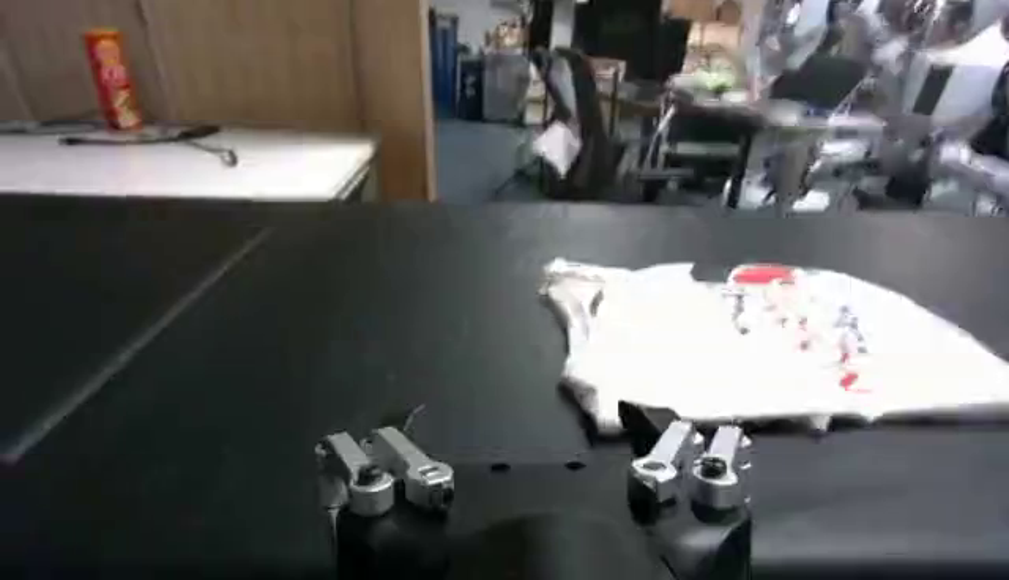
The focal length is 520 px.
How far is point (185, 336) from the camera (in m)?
0.423
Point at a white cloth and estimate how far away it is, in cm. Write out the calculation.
Pixel: (782, 342)
Opposite edges: (568, 346), (994, 355)
Span in the image = √((994 − 568)² + (355 − 346)²) = 426 px
Physical span ≈ 32.5 cm
Depth = focal length × physical span / span in the image = 520 × 32.5 / 426 = 39.7 cm
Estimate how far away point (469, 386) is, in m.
0.376
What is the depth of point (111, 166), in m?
0.940
